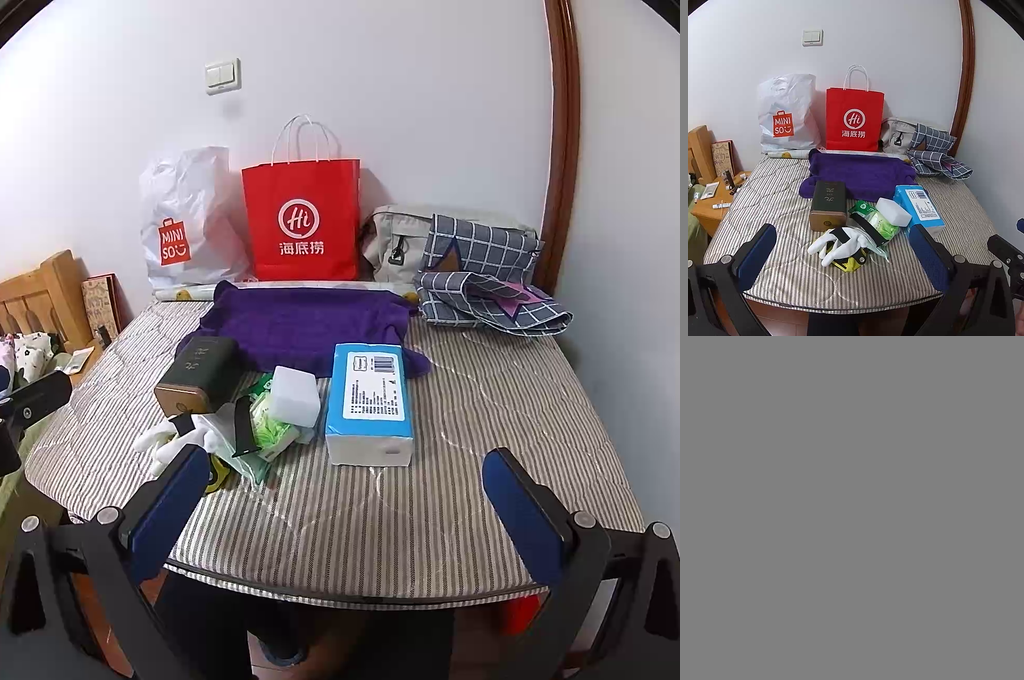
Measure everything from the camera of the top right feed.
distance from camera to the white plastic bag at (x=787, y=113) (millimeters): 532
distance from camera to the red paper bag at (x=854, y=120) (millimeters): 627
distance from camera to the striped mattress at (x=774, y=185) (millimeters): 467
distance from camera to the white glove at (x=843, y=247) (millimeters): 264
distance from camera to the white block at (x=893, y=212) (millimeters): 336
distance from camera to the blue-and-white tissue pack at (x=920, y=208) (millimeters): 364
